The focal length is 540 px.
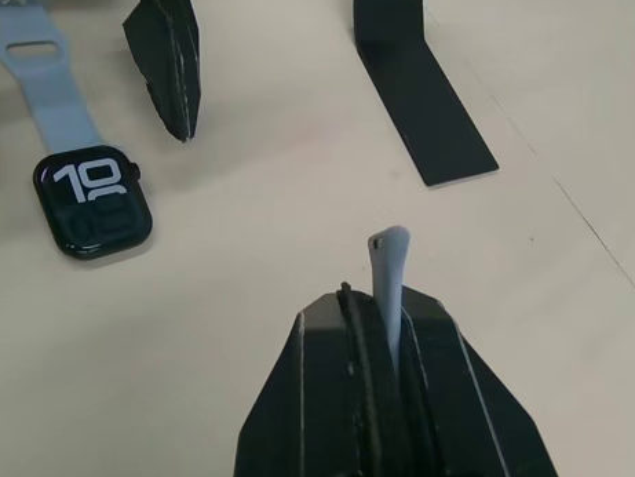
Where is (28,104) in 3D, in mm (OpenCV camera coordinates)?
(-113, -52, 209)

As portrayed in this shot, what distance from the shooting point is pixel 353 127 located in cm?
28.1

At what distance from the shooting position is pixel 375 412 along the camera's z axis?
0.063 m

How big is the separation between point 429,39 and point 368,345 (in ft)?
1.014

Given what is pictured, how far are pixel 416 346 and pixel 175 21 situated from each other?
0.597 ft

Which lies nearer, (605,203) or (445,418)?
(445,418)

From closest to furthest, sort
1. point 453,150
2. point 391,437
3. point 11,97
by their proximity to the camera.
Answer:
point 391,437 < point 11,97 < point 453,150

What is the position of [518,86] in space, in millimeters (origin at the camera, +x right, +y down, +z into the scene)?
(132, -100, 360)

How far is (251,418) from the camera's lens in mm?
66

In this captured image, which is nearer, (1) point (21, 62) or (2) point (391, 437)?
(2) point (391, 437)

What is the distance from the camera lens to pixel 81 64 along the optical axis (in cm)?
22.7

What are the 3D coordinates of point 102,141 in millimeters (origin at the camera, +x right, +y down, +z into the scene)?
(-86, -39, 216)

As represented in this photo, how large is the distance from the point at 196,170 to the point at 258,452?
17.9 centimetres

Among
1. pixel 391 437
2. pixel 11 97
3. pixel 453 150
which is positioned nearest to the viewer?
pixel 391 437

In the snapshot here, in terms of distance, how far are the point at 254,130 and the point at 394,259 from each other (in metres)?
0.184

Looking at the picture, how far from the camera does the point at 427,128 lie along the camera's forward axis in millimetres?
302

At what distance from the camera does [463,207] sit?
288 millimetres

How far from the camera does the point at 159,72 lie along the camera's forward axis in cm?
22.0

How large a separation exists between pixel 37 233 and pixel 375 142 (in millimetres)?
165

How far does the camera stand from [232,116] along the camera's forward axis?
0.247 m

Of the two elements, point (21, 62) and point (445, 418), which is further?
point (21, 62)

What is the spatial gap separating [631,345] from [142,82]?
28.2cm

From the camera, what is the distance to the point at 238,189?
0.231 metres
